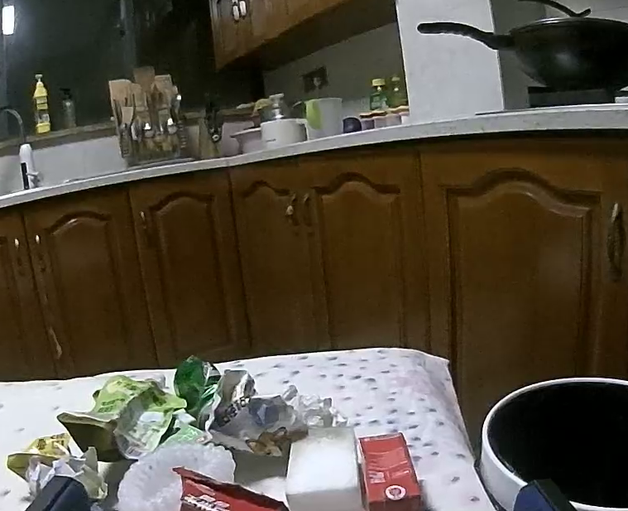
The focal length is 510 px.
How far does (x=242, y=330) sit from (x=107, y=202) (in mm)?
655

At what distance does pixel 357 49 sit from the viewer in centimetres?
189.0

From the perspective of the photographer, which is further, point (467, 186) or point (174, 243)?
point (174, 243)

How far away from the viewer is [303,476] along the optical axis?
31.5 centimetres

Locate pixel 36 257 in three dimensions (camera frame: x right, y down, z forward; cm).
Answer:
(-85.1, -1.7, 141.1)

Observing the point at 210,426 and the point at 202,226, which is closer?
the point at 210,426

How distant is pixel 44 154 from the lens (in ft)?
6.01

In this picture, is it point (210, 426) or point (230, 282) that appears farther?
point (230, 282)

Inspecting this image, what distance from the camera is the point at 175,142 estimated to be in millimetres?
1992

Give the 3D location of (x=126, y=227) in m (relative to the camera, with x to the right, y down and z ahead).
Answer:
(-0.598, -0.102, 1.559)

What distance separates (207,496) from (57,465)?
0.478ft

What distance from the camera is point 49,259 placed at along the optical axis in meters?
1.43

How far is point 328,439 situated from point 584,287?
1.744 feet

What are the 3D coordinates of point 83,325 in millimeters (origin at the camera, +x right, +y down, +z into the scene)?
(-736, 207, 1498)

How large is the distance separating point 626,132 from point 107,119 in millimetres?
1986

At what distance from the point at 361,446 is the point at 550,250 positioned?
0.56 m

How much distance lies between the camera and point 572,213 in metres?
0.70

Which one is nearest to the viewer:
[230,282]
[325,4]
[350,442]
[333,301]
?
[350,442]

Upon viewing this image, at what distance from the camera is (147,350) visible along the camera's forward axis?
1.61 m

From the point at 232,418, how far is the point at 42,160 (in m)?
1.87

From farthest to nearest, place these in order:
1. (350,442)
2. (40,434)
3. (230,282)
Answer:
(230,282) > (40,434) > (350,442)

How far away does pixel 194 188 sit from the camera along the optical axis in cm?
167.2

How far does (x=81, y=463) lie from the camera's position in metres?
0.33
